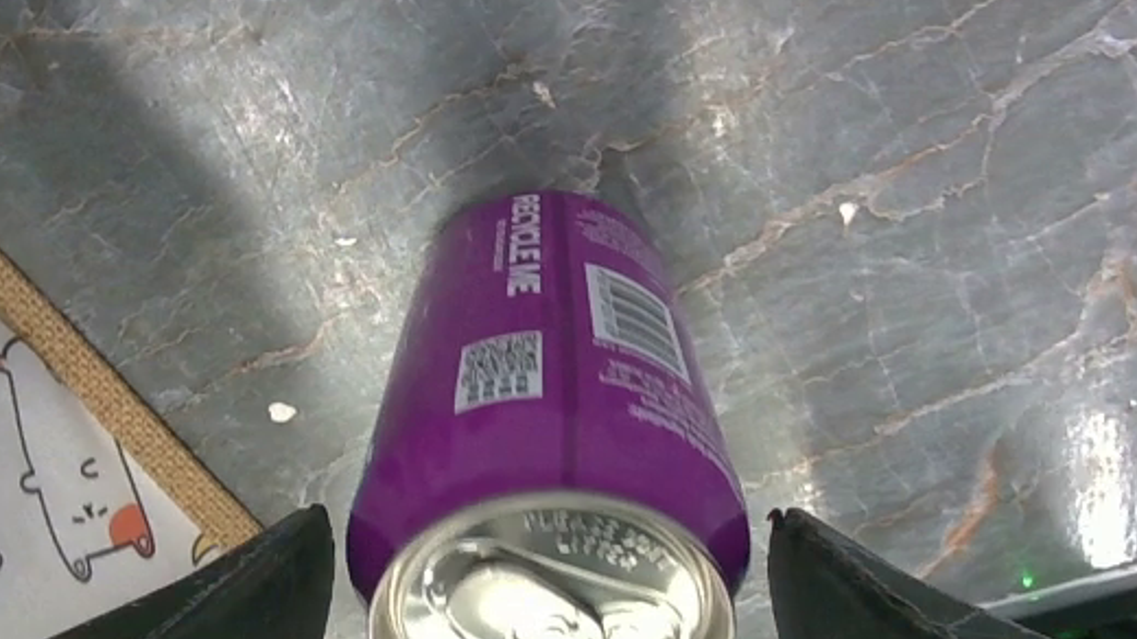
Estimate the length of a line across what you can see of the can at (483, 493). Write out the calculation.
Actual size ~ 5.9 cm
Endpoints: (347, 532), (718, 427)
Size in the image = sqrt((718 - 347)**2 + (532 - 427)**2) = 386 px
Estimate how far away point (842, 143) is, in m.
0.199
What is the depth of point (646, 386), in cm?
13.0
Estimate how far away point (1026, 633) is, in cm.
9.2
